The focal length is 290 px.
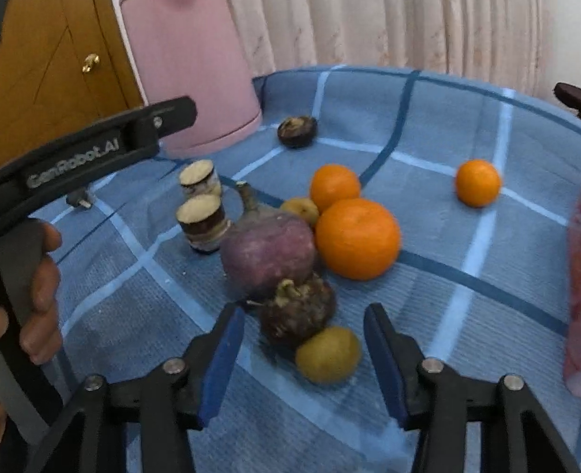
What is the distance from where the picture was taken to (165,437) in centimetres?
4.7

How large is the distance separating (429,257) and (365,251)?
50 mm

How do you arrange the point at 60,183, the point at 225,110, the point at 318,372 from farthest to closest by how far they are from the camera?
the point at 225,110
the point at 318,372
the point at 60,183

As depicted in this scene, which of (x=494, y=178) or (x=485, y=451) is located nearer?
(x=485, y=451)

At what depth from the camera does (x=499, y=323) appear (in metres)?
0.12

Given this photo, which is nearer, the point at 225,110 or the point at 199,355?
the point at 199,355

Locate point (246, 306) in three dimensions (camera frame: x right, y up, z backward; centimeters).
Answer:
(-2.5, -3.9, -15.9)

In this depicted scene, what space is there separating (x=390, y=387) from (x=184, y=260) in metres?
0.17

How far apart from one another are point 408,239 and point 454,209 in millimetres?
49

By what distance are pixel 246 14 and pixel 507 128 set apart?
884mm

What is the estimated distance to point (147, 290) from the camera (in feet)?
0.60

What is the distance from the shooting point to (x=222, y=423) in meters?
0.11

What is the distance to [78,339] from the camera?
15.8cm

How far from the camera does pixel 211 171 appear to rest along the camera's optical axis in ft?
0.76

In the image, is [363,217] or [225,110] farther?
[225,110]

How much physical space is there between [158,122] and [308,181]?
142 mm

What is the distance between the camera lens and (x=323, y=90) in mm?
308

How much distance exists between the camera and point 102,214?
0.27 metres

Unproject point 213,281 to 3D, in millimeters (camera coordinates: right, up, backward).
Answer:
(-50, -29, -179)

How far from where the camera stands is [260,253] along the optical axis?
5.33 inches

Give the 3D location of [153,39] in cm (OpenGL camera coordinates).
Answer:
(-14.7, 20.8, -22.7)

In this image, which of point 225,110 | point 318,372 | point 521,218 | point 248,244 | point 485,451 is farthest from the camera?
point 225,110

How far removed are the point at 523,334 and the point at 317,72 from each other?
13.44 inches
